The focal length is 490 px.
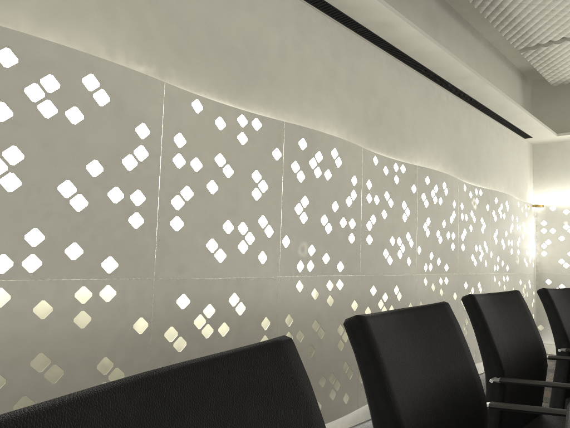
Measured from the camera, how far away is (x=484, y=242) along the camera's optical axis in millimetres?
3888

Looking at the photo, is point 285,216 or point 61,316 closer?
point 61,316

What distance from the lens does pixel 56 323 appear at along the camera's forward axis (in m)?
1.37

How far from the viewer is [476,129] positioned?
12.6 ft

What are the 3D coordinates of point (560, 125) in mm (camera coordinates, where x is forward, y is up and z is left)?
(4763, 857, -2656)

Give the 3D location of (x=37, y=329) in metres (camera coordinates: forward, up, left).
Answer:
(1.33, -0.31, 0.67)

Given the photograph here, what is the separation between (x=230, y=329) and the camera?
1.82 metres

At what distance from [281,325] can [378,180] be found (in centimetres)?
103

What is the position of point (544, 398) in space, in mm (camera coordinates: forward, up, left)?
(3108, -1162, -1631)

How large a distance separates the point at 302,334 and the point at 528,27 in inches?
109

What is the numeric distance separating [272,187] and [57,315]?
0.95 m

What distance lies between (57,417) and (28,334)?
3.83ft

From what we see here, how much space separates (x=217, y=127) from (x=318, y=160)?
619 millimetres

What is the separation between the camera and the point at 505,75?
4.38m

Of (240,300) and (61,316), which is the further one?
(240,300)

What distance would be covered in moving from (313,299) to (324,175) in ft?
1.85

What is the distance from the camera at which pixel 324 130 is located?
94.1 inches

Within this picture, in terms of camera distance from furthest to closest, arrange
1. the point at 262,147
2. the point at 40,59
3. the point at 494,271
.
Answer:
the point at 494,271 → the point at 262,147 → the point at 40,59

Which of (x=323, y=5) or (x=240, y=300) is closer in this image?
(x=240, y=300)

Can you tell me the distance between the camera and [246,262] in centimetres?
188

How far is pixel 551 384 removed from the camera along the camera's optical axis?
1.19 metres

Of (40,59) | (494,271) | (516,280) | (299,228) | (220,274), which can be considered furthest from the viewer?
(516,280)

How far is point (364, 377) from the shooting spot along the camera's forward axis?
2.51 ft
